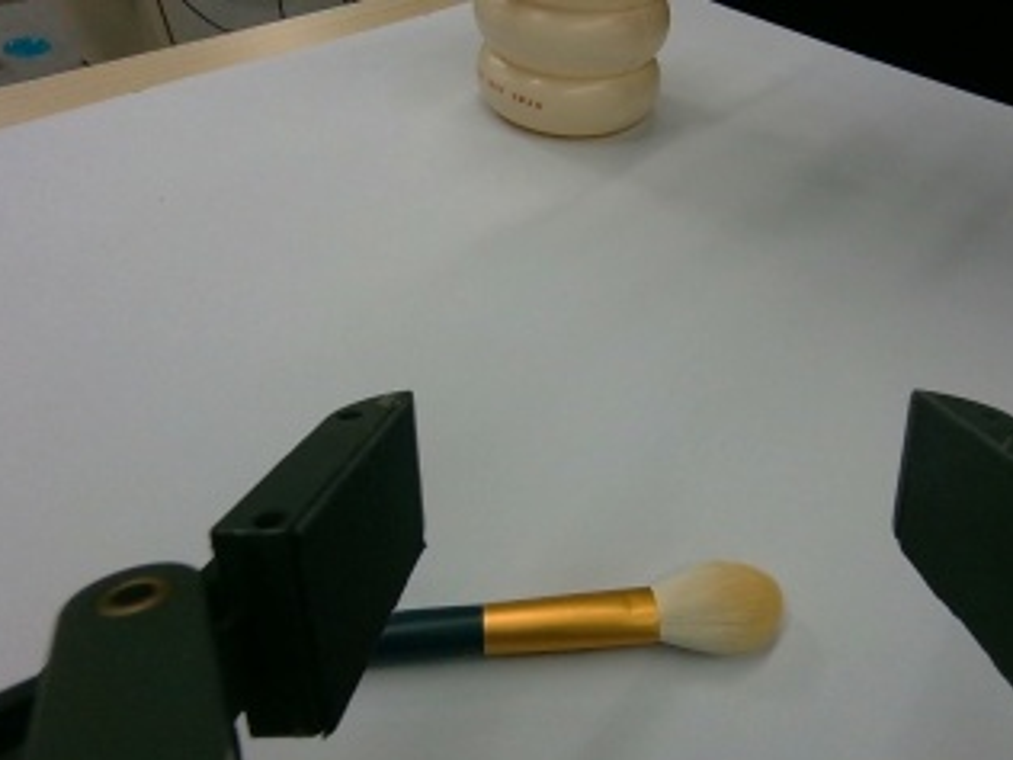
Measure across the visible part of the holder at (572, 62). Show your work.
Real size ~ 9.6 cm
Edge pixels: (479, 68), (658, 68)
Apparent size = 658 - 479 = 179 px
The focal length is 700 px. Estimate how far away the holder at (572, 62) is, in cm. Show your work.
Distance = focal length * real size / apparent size = 700 * 9.6 / 179 = 37.5 cm
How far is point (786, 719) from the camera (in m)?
0.179
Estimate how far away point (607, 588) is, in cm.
20.0
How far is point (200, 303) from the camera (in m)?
0.264
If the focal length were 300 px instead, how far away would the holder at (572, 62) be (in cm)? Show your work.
Distance = focal length * real size / apparent size = 300 * 9.6 / 179 = 16.1 cm
